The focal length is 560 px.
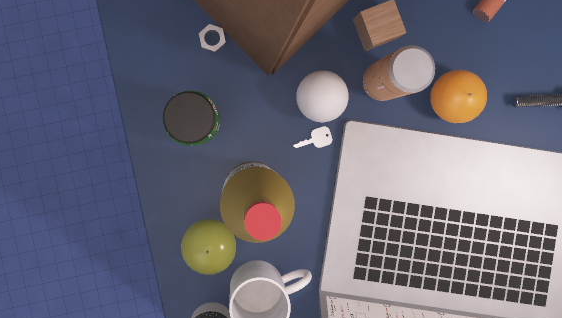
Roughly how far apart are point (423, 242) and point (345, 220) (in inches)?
4.28

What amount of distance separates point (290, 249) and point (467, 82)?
31.3 centimetres

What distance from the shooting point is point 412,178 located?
75.9cm

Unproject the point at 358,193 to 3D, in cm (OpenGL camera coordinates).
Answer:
(10.3, -4.6, -75.3)

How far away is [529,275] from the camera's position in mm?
775

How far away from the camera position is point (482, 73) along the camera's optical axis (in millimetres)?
774

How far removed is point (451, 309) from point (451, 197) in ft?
0.493

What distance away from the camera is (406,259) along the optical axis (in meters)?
0.761

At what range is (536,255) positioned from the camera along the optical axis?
2.542 feet

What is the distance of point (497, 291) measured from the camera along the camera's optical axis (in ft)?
2.533

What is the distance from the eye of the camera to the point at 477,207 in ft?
2.517

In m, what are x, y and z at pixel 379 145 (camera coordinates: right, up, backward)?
(0.131, 0.018, -0.754)

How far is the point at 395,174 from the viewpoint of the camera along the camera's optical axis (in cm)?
75.7
